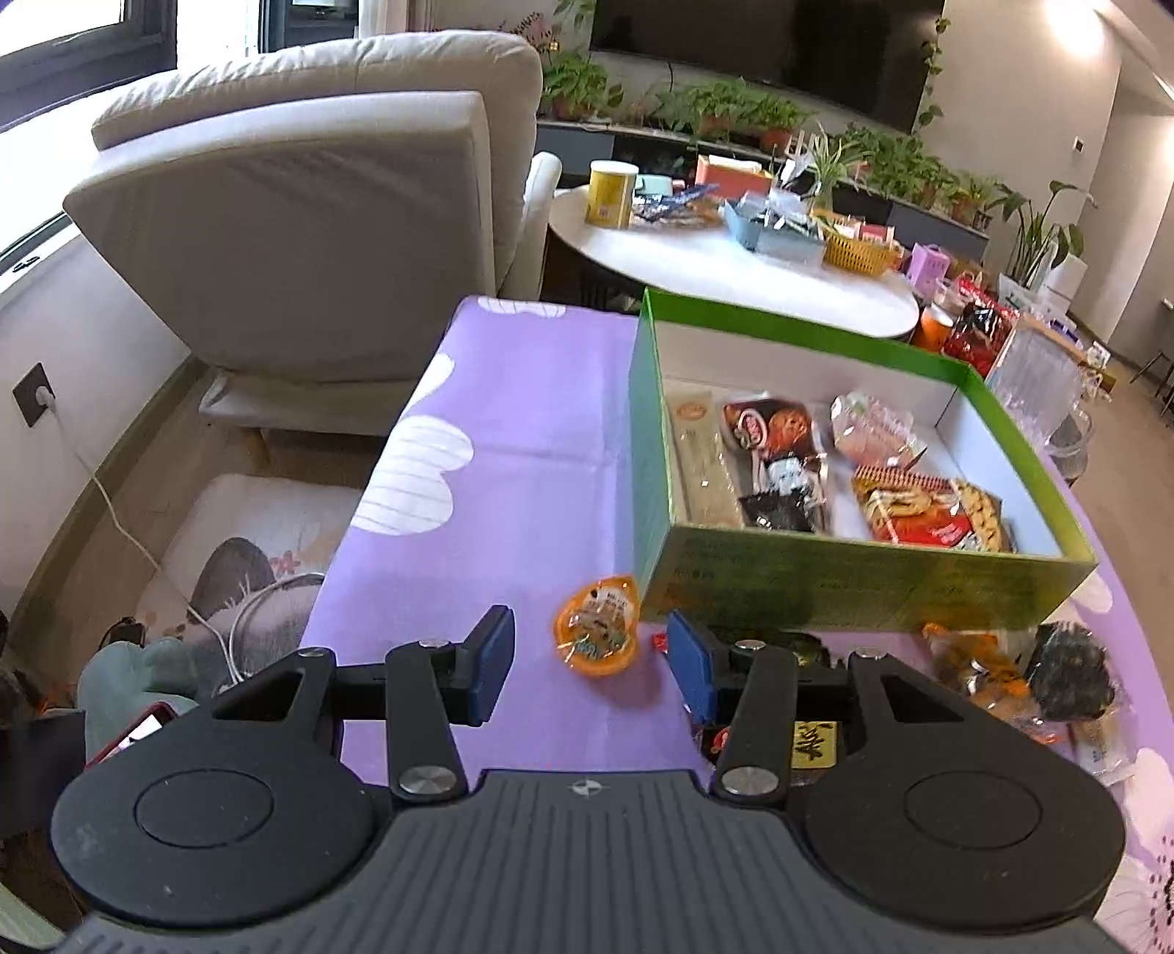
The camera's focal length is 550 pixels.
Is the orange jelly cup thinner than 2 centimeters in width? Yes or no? no
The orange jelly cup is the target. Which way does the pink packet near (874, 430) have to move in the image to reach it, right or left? left
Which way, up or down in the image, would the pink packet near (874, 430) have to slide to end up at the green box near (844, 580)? down
